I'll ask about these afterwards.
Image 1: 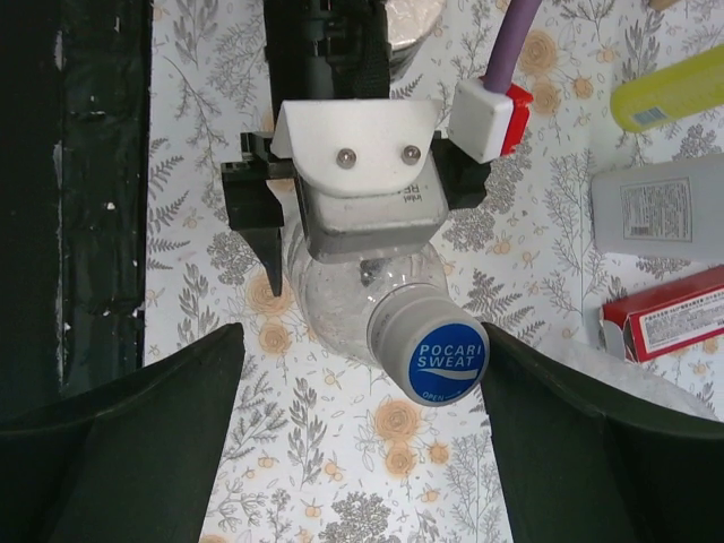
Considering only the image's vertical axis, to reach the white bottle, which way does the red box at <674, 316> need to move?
Up
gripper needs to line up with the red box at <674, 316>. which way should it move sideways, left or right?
Right
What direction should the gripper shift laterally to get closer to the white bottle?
Right
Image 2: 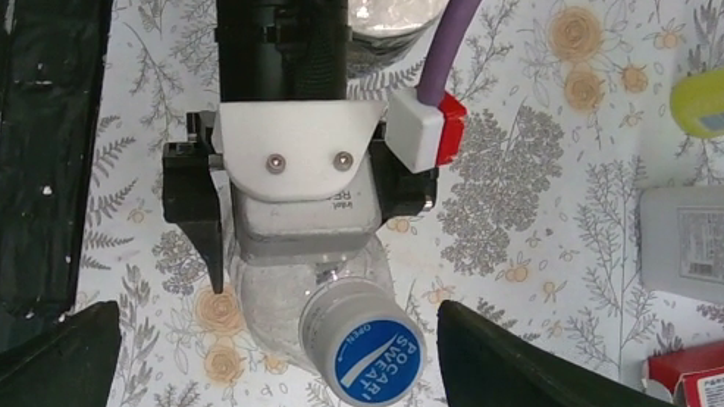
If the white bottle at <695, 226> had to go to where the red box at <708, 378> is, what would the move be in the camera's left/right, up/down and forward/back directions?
Right: 2.9 centimetres / down: 10.4 centimetres / forward: 2.8 centimetres
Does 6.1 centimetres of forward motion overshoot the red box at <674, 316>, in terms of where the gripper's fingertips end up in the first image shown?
Nope
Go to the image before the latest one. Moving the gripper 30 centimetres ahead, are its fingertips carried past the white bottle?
Yep
